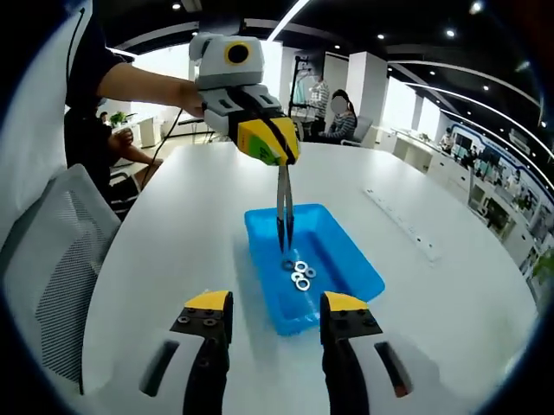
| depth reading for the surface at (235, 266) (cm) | 23.1 |
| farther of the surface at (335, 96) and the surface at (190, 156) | surface at (335, 96) |
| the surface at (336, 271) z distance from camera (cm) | 23.1 |
